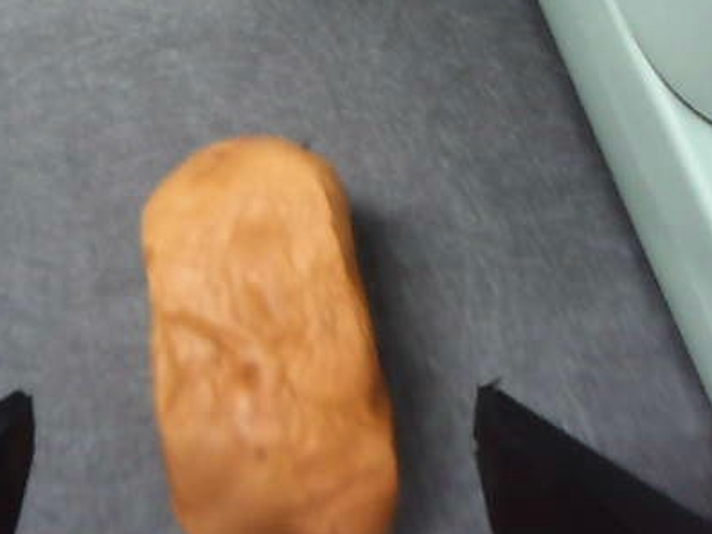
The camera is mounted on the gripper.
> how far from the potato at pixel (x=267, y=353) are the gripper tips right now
Something like 4 centimetres.
